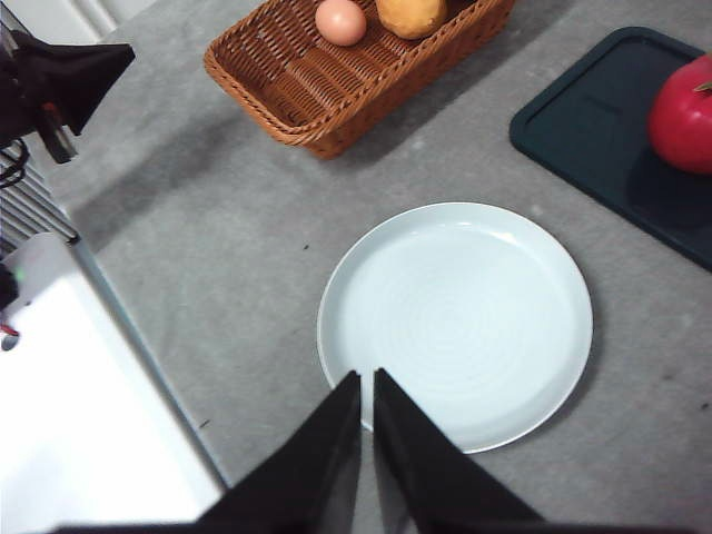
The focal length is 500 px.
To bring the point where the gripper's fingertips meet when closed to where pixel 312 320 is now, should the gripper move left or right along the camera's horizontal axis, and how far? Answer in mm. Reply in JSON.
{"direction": "left", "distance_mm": 42}

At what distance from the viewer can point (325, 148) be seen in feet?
1.450

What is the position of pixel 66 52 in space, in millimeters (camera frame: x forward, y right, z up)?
(384, -228, 163)

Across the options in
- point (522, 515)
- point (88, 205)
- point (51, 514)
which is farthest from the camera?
point (88, 205)

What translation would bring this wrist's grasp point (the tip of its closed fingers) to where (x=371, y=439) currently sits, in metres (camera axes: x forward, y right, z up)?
(0.210, 0.003, -0.086)

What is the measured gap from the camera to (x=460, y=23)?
1.366ft

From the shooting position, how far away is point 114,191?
52.1 cm

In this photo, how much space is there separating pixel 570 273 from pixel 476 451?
0.134m

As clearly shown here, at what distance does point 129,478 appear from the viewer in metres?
0.363

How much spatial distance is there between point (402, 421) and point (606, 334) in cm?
28.1

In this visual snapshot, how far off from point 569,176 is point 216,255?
0.300m

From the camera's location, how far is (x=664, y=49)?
0.424 meters

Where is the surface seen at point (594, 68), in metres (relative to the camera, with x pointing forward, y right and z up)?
(0.434, 0.198, 0.170)

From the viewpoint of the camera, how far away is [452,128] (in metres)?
0.447

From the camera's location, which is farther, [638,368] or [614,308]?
[614,308]

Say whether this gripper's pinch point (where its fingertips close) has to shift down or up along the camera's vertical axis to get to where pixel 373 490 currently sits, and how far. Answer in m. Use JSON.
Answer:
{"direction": "down", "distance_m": 0.113}

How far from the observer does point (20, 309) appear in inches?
18.43

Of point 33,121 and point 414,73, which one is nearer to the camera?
point 33,121

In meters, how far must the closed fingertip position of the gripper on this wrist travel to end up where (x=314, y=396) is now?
0.248

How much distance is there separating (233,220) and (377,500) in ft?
0.886

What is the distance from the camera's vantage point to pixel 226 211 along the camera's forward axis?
468 millimetres

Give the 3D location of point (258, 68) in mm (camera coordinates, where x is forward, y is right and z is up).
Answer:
(524, -110, 205)

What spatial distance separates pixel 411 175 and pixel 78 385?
32.7cm

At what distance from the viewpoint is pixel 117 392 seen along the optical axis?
400 millimetres

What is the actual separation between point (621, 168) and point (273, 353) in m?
0.299

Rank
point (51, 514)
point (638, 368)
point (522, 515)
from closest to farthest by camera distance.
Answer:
point (522, 515)
point (638, 368)
point (51, 514)

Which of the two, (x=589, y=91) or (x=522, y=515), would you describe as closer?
(x=522, y=515)
